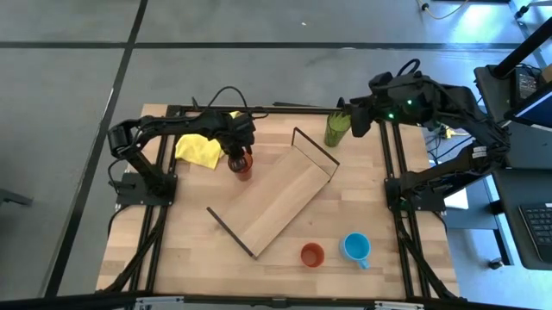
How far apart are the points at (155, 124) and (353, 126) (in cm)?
48.5
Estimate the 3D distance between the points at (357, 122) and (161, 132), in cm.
48.8
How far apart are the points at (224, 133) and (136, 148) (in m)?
0.237
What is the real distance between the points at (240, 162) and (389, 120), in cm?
49.1
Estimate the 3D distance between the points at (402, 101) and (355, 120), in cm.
10.7
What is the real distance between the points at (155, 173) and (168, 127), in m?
0.254
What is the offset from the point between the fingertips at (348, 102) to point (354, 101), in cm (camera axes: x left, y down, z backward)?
-1.7, -0.4, 0.3
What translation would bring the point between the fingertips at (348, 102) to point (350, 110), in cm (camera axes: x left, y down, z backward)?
0.1, 2.5, 2.7
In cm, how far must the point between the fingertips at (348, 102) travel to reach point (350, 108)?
3.7
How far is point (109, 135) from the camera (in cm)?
68.9
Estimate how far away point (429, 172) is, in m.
0.845
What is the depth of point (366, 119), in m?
0.611
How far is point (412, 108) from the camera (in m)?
0.534
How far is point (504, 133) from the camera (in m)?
0.616
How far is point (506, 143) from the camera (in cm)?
60.7
